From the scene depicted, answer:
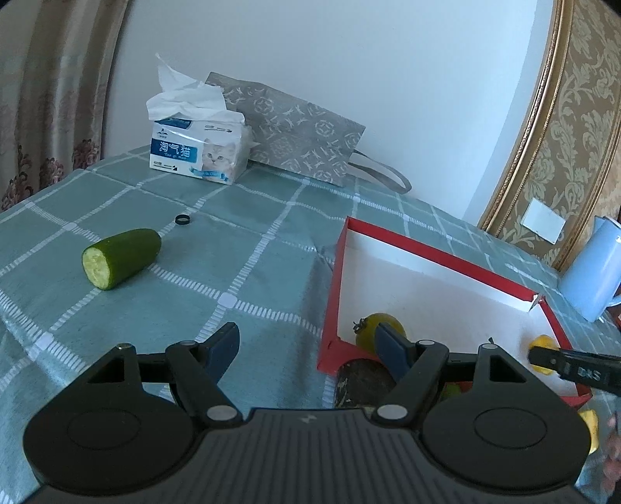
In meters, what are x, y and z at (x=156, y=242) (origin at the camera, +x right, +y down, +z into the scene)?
(-0.121, -0.013, 0.210)

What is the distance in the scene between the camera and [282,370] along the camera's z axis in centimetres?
17.1

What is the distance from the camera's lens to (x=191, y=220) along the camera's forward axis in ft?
0.91

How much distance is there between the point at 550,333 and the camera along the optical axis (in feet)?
0.90

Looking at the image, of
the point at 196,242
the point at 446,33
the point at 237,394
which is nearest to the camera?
the point at 237,394

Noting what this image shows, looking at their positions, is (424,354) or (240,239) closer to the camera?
(424,354)

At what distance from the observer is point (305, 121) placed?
44.5 centimetres

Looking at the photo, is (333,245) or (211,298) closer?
(211,298)

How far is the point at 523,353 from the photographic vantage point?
25.2cm

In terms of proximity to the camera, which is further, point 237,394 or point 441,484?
point 237,394

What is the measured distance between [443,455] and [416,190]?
2.635 ft

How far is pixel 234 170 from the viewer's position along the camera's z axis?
36.7 cm

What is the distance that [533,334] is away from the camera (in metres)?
0.29

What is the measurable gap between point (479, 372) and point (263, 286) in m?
0.18

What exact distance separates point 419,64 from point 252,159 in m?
0.53

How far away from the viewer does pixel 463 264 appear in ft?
1.07

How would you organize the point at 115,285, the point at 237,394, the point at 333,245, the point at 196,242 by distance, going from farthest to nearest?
the point at 333,245 > the point at 196,242 > the point at 115,285 > the point at 237,394

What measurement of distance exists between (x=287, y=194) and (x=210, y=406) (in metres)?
0.37

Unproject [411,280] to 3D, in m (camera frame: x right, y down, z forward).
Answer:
(0.114, 0.025, 0.305)

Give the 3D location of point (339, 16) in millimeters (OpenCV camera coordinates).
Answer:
(80, -626, 553)

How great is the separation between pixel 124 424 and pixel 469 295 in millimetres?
363

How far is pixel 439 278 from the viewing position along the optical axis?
0.33m

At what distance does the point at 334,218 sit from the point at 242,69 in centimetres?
57.8
